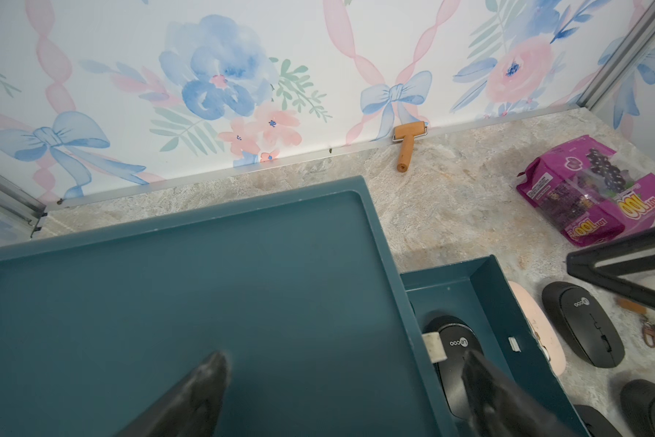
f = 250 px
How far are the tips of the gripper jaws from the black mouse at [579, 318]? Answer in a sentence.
The black mouse at [579, 318] is located 349 mm from the end effector's fingertips.
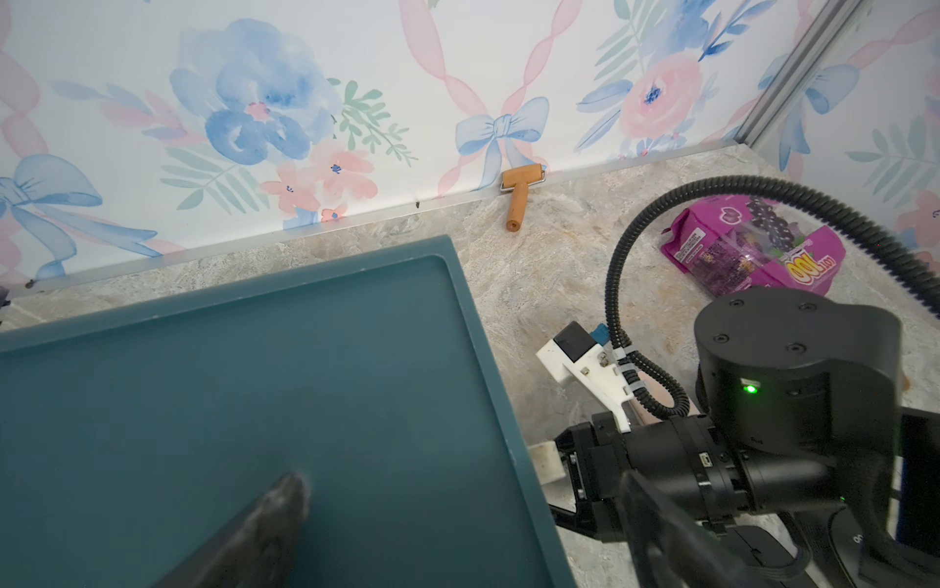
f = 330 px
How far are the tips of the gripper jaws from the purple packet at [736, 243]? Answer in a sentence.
The purple packet at [736, 243] is located 428 mm from the end effector's fingertips.
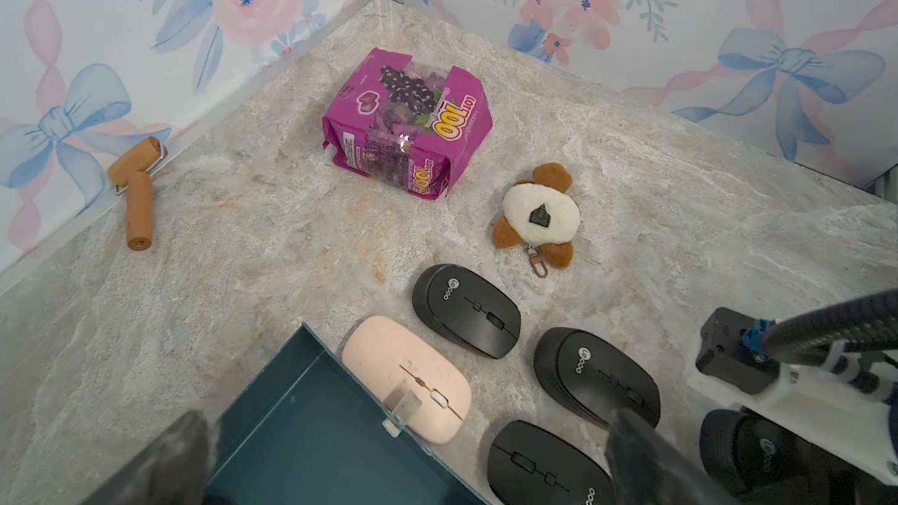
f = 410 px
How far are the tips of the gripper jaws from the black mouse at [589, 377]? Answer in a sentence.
The black mouse at [589, 377] is located 275 mm from the end effector's fingertips.
